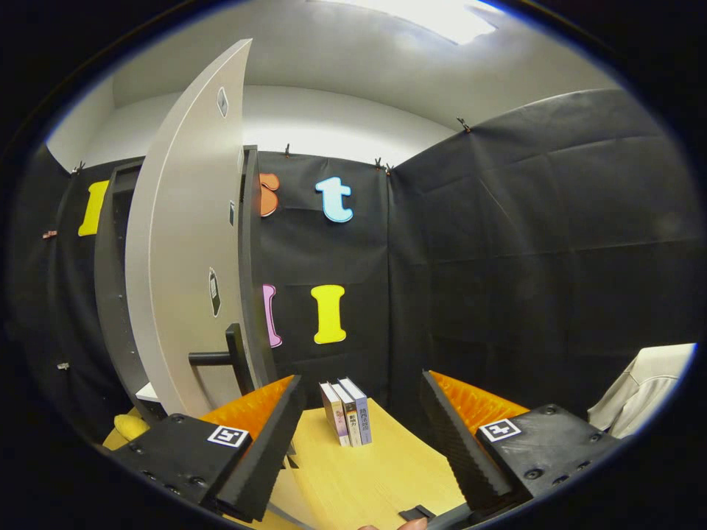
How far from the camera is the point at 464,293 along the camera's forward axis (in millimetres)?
759

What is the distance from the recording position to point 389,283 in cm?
110.3

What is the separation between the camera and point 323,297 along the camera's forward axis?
0.962 meters

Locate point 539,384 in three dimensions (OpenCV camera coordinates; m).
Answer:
(0.548, 0.397, 0.442)

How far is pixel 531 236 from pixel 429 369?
70.6 cm

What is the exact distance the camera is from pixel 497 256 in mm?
648

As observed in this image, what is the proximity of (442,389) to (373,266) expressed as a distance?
972 mm

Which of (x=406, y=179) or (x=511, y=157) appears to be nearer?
(x=511, y=157)

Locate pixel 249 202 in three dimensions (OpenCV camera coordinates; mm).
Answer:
(-192, -132, 389)

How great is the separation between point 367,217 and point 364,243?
15.0 centimetres

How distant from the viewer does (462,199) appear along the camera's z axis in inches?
30.60

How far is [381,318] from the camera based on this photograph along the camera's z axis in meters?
1.052

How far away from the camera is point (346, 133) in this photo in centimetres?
121.7

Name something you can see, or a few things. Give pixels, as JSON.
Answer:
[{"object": "light panel", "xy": [430, 15]}]

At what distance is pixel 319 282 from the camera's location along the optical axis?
963 mm

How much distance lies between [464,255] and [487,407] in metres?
0.777

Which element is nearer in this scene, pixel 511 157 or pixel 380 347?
pixel 511 157

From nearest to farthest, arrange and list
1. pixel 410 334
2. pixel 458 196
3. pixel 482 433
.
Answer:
pixel 482 433, pixel 458 196, pixel 410 334
